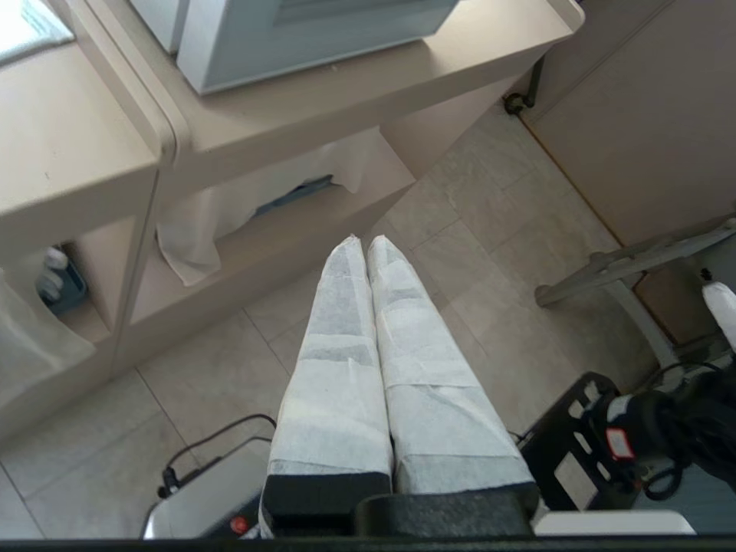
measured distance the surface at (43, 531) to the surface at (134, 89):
100 cm
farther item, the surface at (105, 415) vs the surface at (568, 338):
the surface at (568, 338)
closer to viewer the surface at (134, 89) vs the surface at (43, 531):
the surface at (134, 89)
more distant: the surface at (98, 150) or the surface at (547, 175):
the surface at (547, 175)
